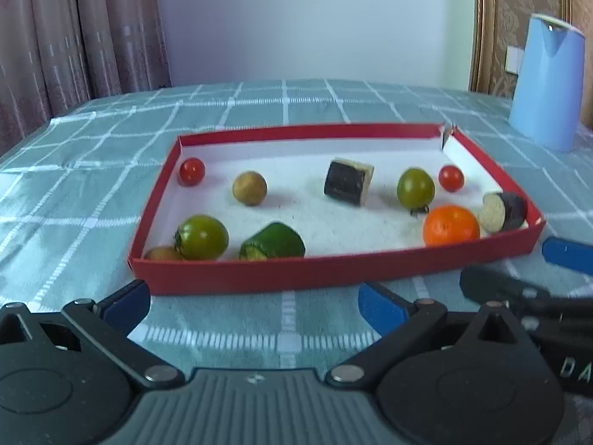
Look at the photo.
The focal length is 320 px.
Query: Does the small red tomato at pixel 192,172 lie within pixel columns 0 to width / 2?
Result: yes
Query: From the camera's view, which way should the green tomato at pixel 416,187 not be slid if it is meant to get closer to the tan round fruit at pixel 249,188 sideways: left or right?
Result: right
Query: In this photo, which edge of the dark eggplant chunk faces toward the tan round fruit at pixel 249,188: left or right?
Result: left
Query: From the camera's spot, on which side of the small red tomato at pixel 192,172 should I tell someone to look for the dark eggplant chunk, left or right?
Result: right
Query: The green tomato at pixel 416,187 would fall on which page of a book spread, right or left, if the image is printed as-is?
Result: right
